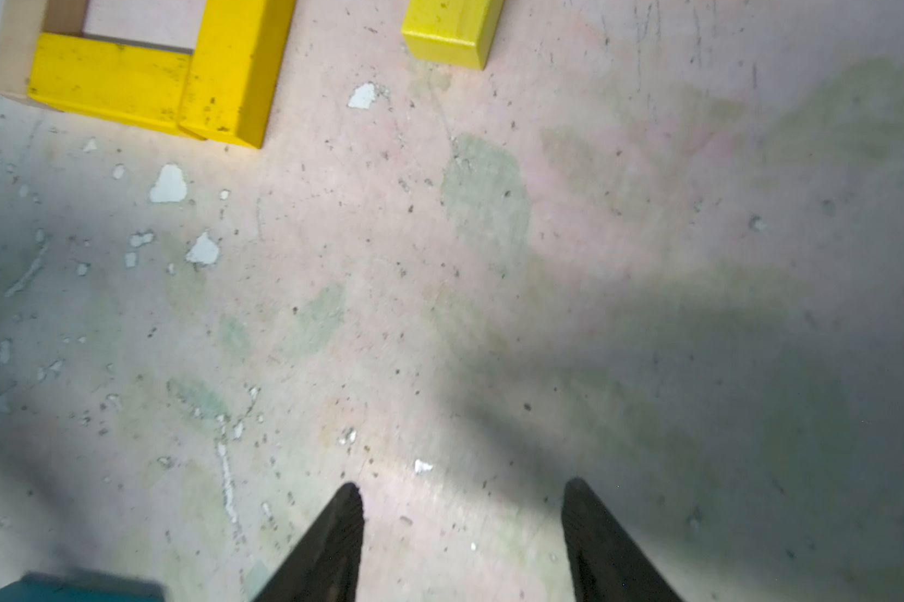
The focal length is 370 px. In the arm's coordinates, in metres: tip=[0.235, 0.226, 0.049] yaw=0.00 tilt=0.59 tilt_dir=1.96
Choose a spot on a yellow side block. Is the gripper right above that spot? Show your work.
Yellow side block: at (229, 92)
Spot straight below the gripper: (482, 444)
Offset right in the picture ≈ -0.101 m
Offset up in the picture ≈ 0.127 m
Picture right, in the arm's axes = (cos(yaw), sin(yaw)) = (cos(0.00), sin(0.00)) = (1.000, 0.000)
Picture up, in the arm's axes = (-sin(yaw), cos(yaw)) = (0.000, 1.000)
Move = offset right × picture right + offset up × picture up = -0.101 × (1.000, 0.000) + 0.127 × (0.000, 1.000) = (-0.101, 0.127) m
New position = tip + move = (0.235, 0.226) + (-0.101, 0.127) = (0.134, 0.353) m
Length of the move = √((-0.101)² + 0.127²) = 0.162 m
Lined up (within 0.02 m)? 0.162 ≥ 0.02, so no
